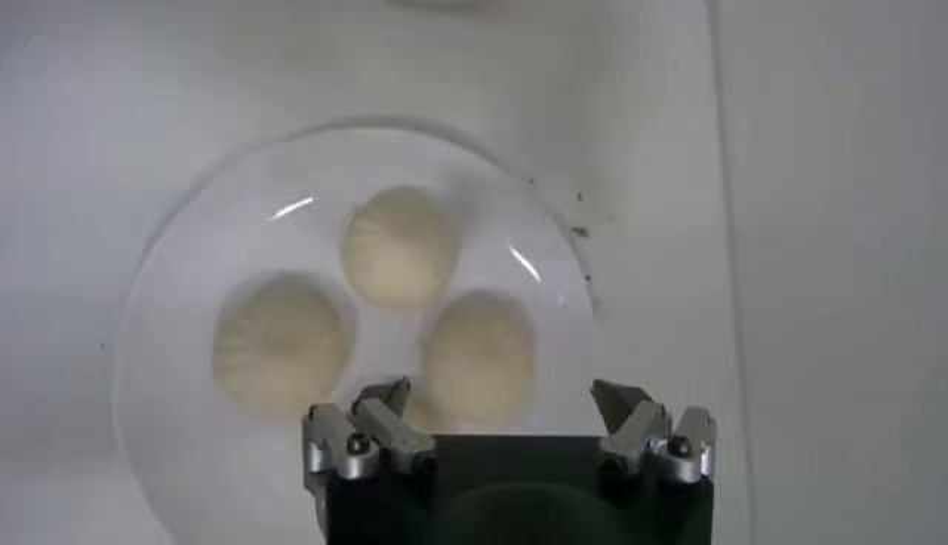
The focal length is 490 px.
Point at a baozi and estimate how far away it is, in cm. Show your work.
Pixel: (397, 245)
Edge pixels: (364, 202), (434, 298)
Size in pixels = √((434 − 364)² + (298 − 202)²) = 119 px
Physical size ≈ 8.1 cm
Depth = focal length × physical size / size in pixels = 490 × 8.1 / 119 = 33.4 cm
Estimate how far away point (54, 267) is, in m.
0.296
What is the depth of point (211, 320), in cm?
30.4
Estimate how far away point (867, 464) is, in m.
0.399
